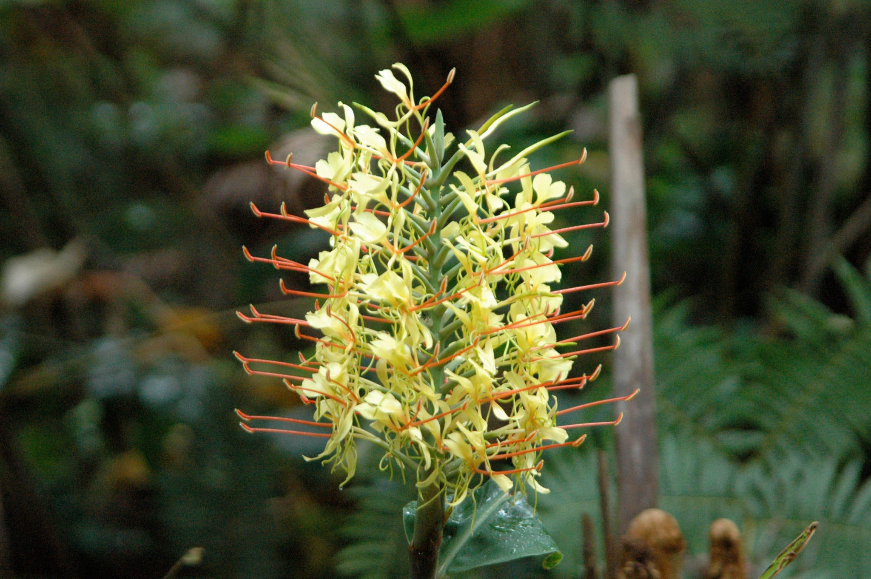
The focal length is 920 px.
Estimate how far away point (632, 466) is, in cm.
80.0
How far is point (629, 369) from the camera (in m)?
0.835
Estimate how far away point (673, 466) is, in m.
1.138
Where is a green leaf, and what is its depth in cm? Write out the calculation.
Location: (490, 531)
Opposite edges: (406, 529), (549, 535)
Size in pixels = √((549 − 406)² + (535 − 529)²) = 143 px
True size ≈ 9.4 cm
Depth = focal length × true size ÷ size in pixels = 920 × 9.4 ÷ 143 = 60.5 cm
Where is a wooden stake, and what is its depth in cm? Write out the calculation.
Location: (632, 305)
Opposite edges: (625, 75), (625, 528)
Size in pixels = 528 − 75 = 453 px
True size ≈ 42.0 cm
Depth = focal length × true size ÷ size in pixels = 920 × 42.0 ÷ 453 = 85.3 cm
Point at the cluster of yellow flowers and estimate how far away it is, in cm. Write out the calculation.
Location: (436, 301)
Opposite edges: (397, 64), (463, 496)
Size in pixels = √((463 − 397)² + (496 − 64)²) = 437 px
True size ≈ 27.2 cm
Depth = focal length × true size ÷ size in pixels = 920 × 27.2 ÷ 437 = 57.3 cm
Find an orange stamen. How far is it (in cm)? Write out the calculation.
Location: (599, 402)
Opposite edges: (556, 412), (640, 391)
Size in pixels = √((640 − 556)² + (412 − 391)²) = 87 px
True size ≈ 5.7 cm
Depth = focal length × true size ÷ size in pixels = 920 × 5.7 ÷ 87 = 60.3 cm
